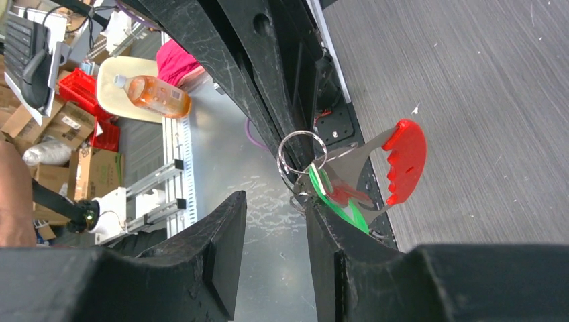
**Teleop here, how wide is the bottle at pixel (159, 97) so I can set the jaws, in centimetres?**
8.6 cm wide.

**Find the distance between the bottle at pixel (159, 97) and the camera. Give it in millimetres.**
It's 772 mm away.

